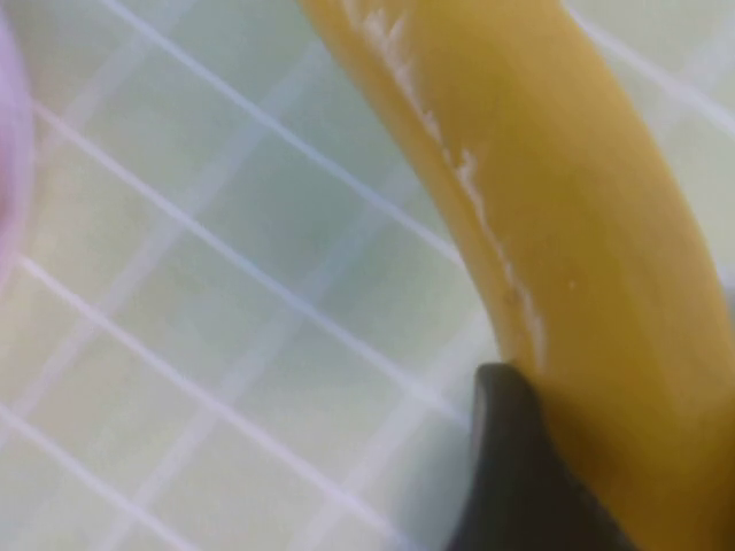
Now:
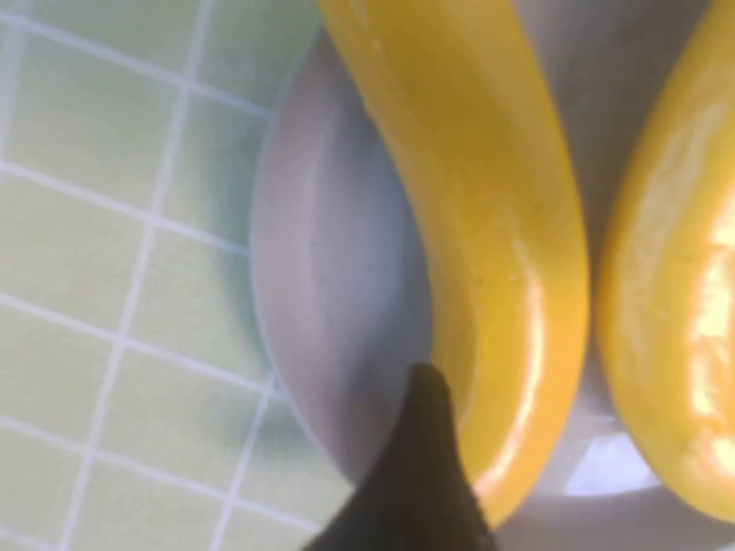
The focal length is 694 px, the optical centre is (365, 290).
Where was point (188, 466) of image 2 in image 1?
out of view
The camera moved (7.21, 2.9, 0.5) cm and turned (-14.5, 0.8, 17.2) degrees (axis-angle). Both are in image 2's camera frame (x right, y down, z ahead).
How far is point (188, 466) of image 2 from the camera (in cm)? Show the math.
Same point in image 1: out of view, so can't triangulate
Depth: about 23.5 cm
